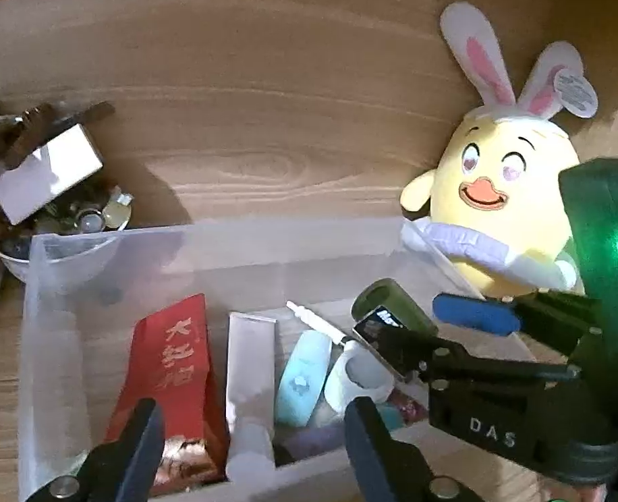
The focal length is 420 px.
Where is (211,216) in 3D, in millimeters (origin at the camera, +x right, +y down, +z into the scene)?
(-89, -33, 374)

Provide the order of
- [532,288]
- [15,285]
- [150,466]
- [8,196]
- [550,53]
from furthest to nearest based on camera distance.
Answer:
[550,53] > [532,288] > [15,285] > [8,196] > [150,466]

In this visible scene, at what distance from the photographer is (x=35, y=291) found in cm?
16.3

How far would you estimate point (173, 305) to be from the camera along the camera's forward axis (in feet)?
0.833

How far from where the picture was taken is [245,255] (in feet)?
0.877

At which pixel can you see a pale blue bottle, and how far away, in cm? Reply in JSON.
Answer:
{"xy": [299, 378], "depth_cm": 23.4}

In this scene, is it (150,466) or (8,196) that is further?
(8,196)

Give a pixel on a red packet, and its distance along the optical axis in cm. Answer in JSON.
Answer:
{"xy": [175, 366], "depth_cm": 20.9}

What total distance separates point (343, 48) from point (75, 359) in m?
0.318

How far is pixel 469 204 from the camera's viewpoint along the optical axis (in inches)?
13.66

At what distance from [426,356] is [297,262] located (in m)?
0.124

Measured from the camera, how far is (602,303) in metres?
0.111

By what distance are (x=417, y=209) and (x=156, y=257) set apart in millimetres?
295

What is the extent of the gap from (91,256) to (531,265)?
32.1 centimetres

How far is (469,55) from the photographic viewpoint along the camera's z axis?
1.135 feet

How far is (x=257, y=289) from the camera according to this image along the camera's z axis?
291 mm

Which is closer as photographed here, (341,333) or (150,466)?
(150,466)

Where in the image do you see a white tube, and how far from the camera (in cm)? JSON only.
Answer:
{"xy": [249, 366], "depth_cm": 22.6}

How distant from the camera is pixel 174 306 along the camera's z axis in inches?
9.94

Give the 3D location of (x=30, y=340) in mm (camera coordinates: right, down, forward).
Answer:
(-115, 35, 141)

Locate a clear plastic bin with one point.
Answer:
(222, 235)
